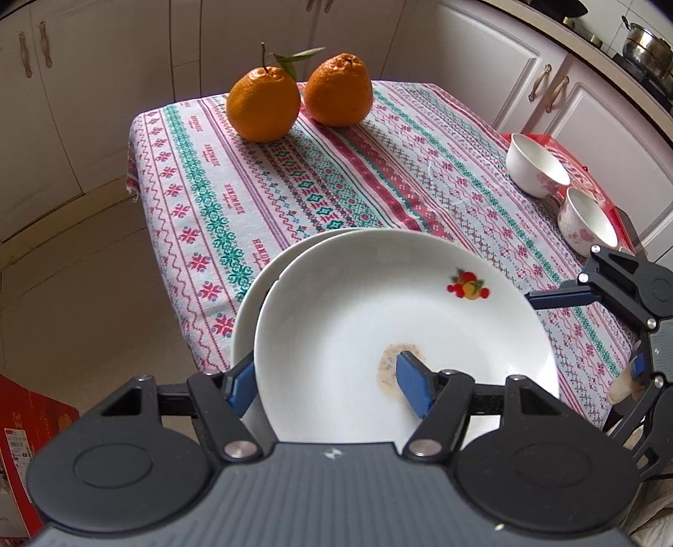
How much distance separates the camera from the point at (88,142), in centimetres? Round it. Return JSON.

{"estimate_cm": 63}

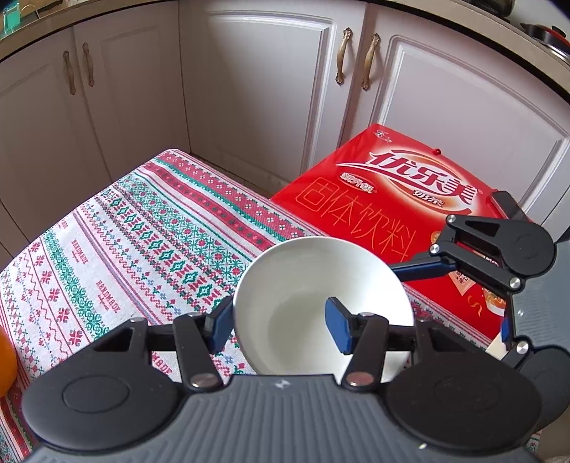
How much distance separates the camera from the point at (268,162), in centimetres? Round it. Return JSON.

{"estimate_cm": 84}

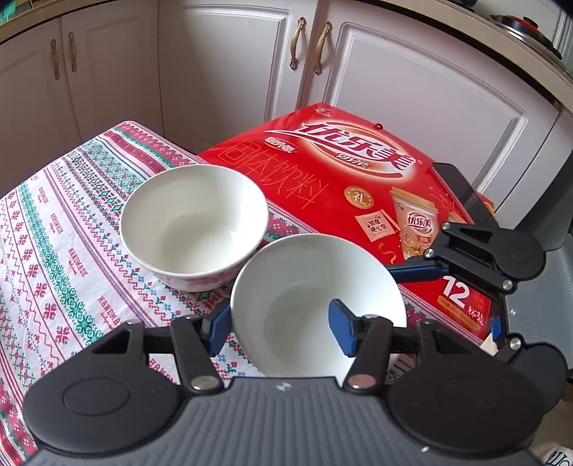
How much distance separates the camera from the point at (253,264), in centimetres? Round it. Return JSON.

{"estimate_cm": 16}

